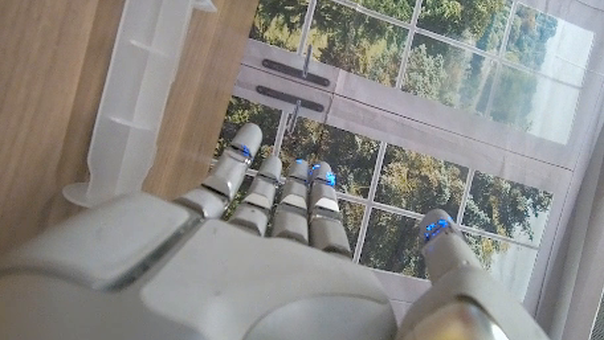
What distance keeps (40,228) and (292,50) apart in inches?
17.57

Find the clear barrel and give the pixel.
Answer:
[150,68]

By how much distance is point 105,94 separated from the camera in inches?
7.34

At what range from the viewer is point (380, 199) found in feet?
1.865

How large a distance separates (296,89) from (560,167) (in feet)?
1.914

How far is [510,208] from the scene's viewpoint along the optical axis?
0.579m

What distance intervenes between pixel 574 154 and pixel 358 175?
482 mm

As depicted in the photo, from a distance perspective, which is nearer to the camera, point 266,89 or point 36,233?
point 36,233

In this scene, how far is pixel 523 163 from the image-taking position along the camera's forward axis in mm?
574

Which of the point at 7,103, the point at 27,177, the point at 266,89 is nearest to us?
the point at 7,103

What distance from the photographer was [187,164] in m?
0.423

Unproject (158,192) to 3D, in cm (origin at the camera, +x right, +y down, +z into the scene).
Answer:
(-15.6, 2.3, 35.3)

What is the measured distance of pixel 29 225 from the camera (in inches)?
7.40

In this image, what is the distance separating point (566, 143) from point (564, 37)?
0.207 metres

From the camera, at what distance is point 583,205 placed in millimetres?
579

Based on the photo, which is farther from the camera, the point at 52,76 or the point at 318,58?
the point at 318,58

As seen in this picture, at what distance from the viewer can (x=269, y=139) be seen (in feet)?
1.815

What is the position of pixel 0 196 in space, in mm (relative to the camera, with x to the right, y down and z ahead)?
(-145, 12, 164)
